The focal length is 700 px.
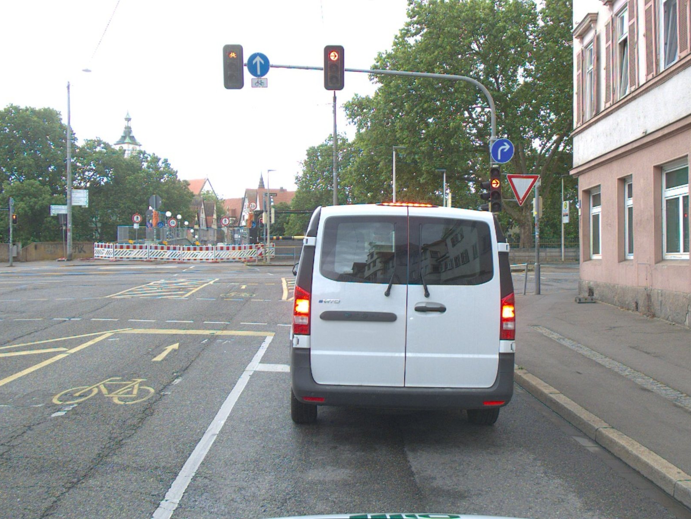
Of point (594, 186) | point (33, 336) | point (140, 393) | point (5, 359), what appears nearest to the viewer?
point (140, 393)

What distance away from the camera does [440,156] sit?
42476 millimetres

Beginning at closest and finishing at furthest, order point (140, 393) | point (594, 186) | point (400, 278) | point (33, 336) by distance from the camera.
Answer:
point (400, 278), point (140, 393), point (33, 336), point (594, 186)

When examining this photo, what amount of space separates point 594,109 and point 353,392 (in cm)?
1421

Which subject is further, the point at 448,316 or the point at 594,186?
the point at 594,186

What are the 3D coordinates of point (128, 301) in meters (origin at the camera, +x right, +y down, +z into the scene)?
(-5.20, 0.96, 16.95)

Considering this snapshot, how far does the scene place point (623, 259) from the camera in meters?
16.0

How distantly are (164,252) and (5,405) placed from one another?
132ft

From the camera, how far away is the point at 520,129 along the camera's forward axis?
4287 cm

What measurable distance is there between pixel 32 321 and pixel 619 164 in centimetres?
1284

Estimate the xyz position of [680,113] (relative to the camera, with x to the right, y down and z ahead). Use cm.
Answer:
(618, -257, 1267)

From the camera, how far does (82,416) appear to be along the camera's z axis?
6.47 metres

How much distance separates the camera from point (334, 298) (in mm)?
5420

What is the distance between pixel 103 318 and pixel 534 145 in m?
35.6

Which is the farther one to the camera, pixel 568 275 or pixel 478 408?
pixel 568 275

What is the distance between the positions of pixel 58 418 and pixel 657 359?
747 centimetres

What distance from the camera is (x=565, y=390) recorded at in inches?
286

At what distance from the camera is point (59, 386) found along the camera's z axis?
25.1 feet

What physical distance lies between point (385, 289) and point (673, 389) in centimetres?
416

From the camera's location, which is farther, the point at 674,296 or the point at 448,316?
the point at 674,296

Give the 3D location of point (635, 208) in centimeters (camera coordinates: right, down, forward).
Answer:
(631, -105, 1495)

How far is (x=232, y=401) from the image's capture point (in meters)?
7.08

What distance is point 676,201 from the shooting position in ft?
45.4
